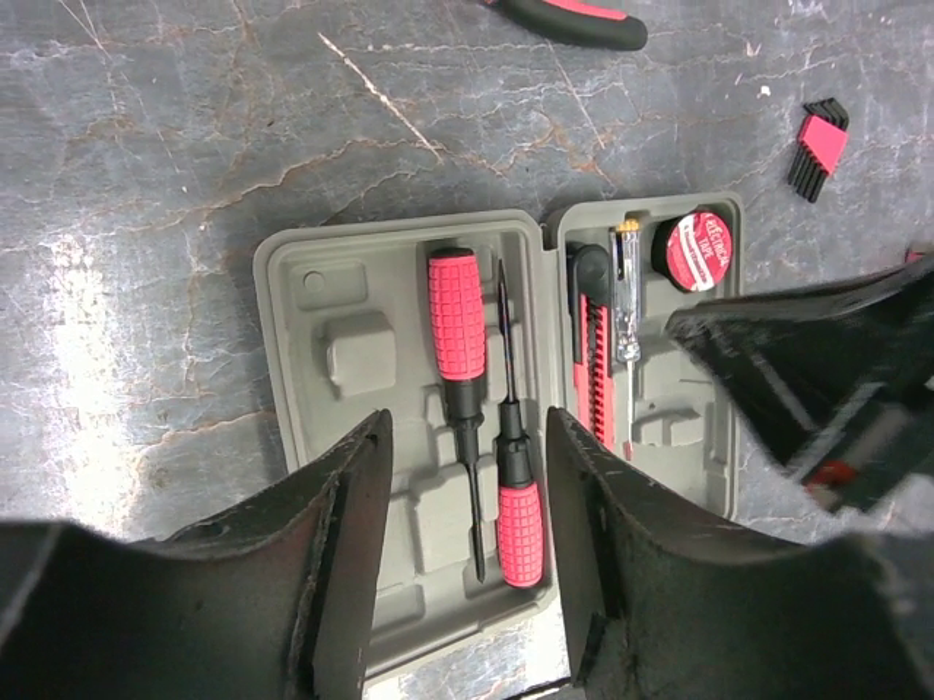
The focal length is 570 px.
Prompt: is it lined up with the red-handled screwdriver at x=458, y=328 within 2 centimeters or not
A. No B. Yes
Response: A

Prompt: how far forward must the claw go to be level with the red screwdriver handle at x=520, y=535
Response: 3.0 centimeters.

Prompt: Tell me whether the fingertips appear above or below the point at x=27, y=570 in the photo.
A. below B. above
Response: B

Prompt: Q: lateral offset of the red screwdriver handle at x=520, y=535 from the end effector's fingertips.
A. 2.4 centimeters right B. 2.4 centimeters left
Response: A

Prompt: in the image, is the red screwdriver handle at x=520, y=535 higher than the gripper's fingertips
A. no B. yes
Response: A

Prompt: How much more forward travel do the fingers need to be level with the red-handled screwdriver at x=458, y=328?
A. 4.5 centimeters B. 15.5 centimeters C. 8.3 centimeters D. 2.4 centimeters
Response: C

